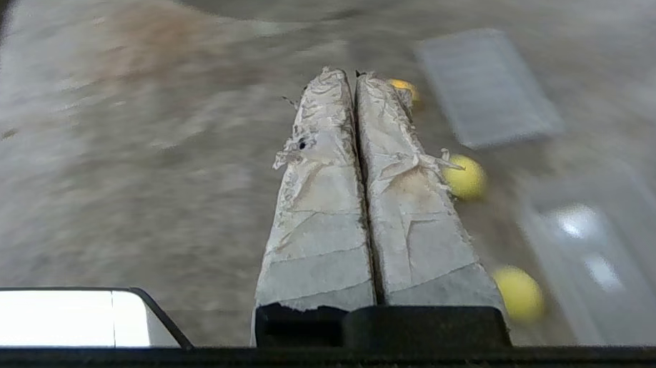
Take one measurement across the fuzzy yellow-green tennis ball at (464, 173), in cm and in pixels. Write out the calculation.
Actual span ≈ 7.0 cm
Opposite edges: (464, 156), (464, 200)
Span in the image = 200 - 156 = 44 px
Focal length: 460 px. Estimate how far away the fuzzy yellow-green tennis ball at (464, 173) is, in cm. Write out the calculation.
Depth = focal length * actual span / span in the image = 460 * 7.0 / 44 = 73.2 cm
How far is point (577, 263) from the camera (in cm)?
70.0
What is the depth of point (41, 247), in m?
0.783
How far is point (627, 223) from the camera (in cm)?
72.4
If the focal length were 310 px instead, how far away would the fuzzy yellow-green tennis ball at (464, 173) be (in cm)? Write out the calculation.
Depth = focal length * actual span / span in the image = 310 * 7.0 / 44 = 49.3 cm
